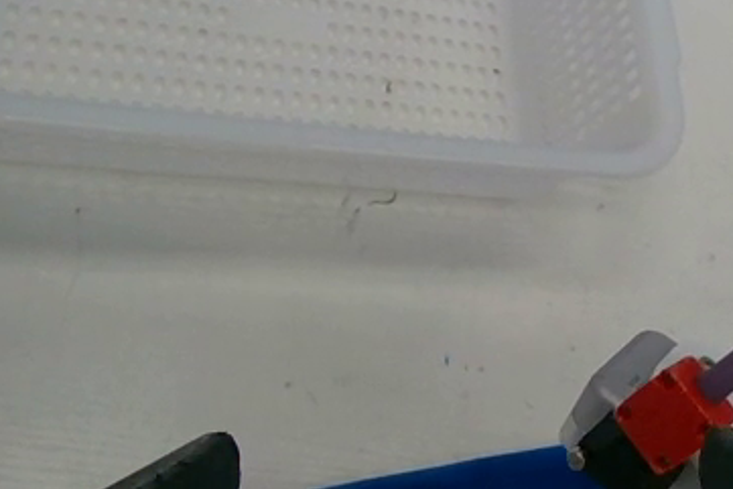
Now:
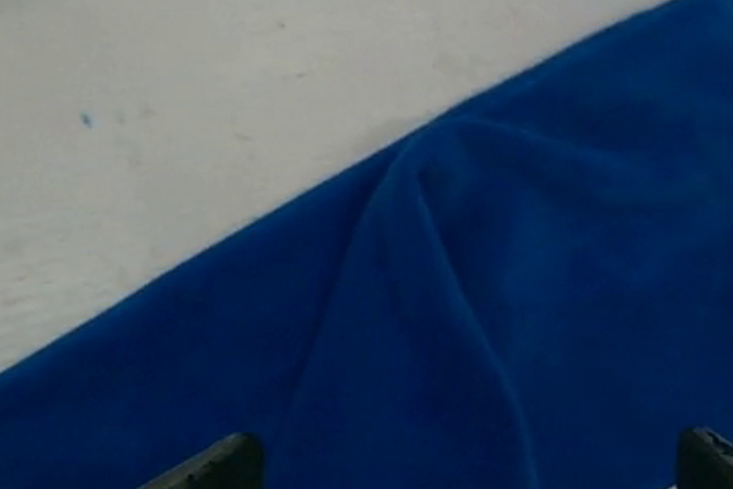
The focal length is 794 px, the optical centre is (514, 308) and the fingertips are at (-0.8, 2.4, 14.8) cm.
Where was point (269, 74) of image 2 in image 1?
[556, 373]
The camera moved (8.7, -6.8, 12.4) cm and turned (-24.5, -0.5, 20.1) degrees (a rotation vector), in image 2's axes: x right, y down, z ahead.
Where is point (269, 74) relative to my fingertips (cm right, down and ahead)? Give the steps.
Same point in image 1: (556, 373)
Lens distortion: small
Without the rotation = (556, 373) rotated by (24.5, 0.5, -20.1) degrees = (524, 8)
Disparity in x = 524 - 269 = 255 px
Pixels from centre = 524 - 514 = 10 px
Depth = (focal length * move right - pixels from centre * move ahead) / disparity = (794 * 8.7 - 10 * 12.4) / 255 = (6907.8 - 124) / 255 = 6783.8 / 255 = 26.6 cm
Right of the camera = (x - centre x) * depth / focal length = (269 - 514) * 26.6 / 794 = -8.2 cm
Down from the camera = (y - centre y) * depth / focal length = (74 - 308) * 26.6 / 794 = -7.8 cm
From the fingertips = (right, down, depth) - fingertips = (-8.2, -7.8, 26.6) - (-0.8, 2.4, 14.8) = (-7.4, -10.2, 11.8) cm
Between the fingers? no
